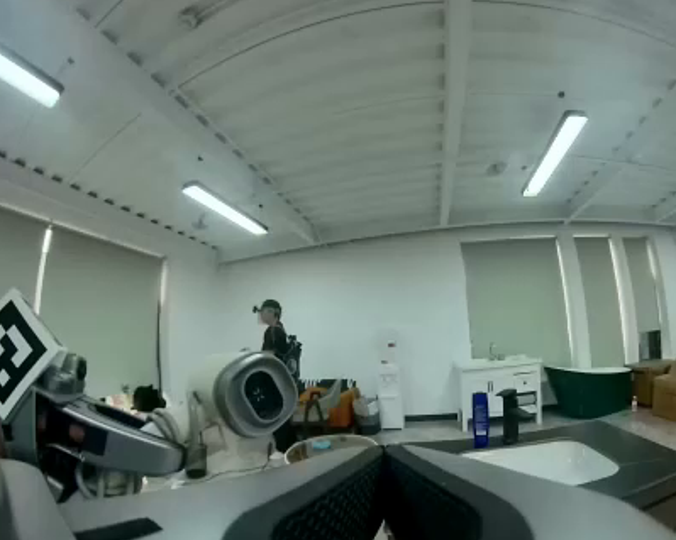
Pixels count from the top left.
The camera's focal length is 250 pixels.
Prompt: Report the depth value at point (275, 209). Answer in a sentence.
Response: The range from the camera to point (275, 209) is 9.6 ft.

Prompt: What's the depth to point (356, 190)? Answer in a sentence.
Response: The z-distance from the camera to point (356, 190) is 9.3 ft.

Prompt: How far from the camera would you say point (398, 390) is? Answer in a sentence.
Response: Point (398, 390) has a depth from the camera of 9.0 ft.

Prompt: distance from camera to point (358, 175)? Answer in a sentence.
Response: By my estimate, point (358, 175) is 8.5 ft from the camera.

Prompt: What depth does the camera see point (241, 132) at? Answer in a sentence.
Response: Point (241, 132) is at a depth of 6.6 ft.

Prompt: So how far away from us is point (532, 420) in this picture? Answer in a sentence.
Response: From the viewpoint of this photo, point (532, 420) is 6.6 ft away.

